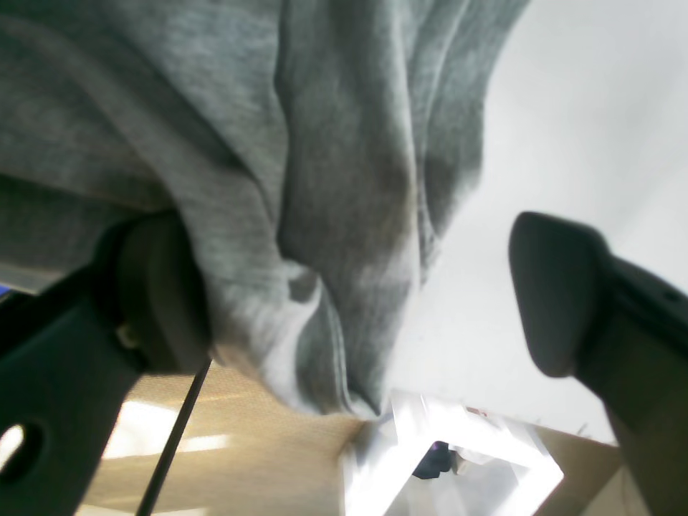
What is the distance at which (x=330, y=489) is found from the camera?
136.3 centimetres

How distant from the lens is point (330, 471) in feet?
4.350

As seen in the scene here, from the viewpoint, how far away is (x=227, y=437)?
123.2cm

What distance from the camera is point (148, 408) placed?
3.845 feet

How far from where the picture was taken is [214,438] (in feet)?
4.041

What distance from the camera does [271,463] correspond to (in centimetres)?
129.0

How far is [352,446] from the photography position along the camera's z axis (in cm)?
125.5

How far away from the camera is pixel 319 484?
134.9 centimetres
